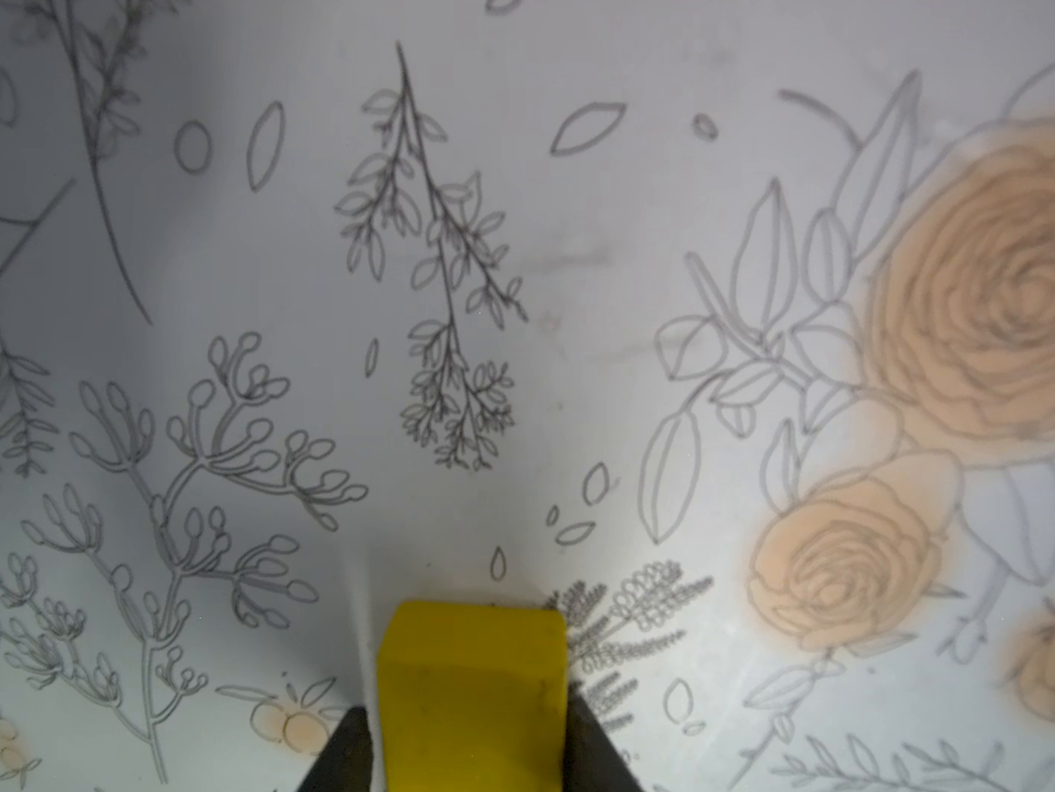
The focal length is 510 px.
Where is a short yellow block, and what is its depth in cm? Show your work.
Pixel: (471, 662)
Endpoints: (384, 746), (562, 746)
Span in pixels = 562 - 384 = 178 px
Physical span ≈ 3.0 cm
Distance = focal length × physical span / span in pixels = 510 × 3.0 / 178 = 8.6 cm
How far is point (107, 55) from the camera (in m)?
0.073
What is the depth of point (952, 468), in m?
0.074
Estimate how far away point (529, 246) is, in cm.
7.3
